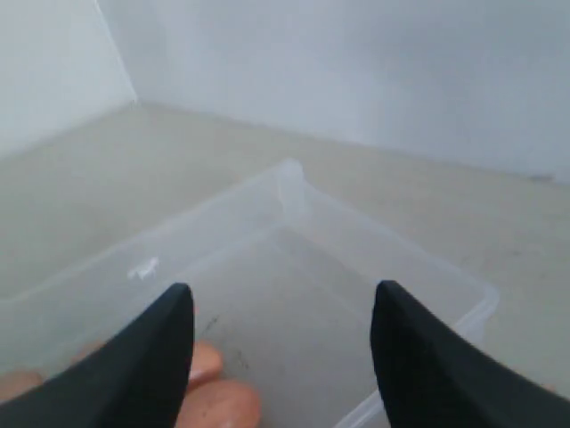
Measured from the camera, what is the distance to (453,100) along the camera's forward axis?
18.38 inches

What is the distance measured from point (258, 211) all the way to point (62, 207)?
316mm

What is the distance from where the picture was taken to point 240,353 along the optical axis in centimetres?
32.9

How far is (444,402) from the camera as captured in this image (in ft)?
0.247

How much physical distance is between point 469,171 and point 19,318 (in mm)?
456

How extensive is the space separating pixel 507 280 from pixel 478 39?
0.734 feet

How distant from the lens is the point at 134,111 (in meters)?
0.938

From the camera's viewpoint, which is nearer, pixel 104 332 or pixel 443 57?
pixel 104 332

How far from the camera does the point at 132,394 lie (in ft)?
0.265

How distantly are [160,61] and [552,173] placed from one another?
681 mm

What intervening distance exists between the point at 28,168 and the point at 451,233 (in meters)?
0.693

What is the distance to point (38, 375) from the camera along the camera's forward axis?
30.8 centimetres

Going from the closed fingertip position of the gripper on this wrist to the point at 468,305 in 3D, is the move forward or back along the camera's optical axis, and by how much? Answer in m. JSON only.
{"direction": "forward", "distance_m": 0.158}

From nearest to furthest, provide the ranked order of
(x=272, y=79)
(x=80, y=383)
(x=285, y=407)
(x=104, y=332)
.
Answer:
(x=80, y=383) → (x=285, y=407) → (x=104, y=332) → (x=272, y=79)

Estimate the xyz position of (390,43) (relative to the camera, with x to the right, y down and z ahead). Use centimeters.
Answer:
(11.6, -16.6, 48.1)

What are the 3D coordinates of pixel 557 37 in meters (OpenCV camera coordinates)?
(0.229, -0.132, 0.371)

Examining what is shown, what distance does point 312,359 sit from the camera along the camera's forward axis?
314mm

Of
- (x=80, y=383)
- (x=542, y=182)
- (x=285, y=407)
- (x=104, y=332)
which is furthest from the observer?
(x=542, y=182)

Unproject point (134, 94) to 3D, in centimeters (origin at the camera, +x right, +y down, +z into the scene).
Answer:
(-34.0, -23.1, 100.5)

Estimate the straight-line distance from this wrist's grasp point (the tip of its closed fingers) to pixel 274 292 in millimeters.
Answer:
263

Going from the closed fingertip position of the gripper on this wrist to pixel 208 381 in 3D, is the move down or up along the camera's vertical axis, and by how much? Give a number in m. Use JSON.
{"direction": "down", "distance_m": 0.088}

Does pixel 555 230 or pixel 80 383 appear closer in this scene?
pixel 80 383

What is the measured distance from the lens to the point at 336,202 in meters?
0.371

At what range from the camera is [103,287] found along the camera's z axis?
1.269ft

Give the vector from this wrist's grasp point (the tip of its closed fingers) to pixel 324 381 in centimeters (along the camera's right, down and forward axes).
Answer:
(2.8, 9.3, 17.7)

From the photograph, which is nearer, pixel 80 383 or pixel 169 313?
pixel 80 383

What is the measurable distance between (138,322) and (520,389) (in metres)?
0.073
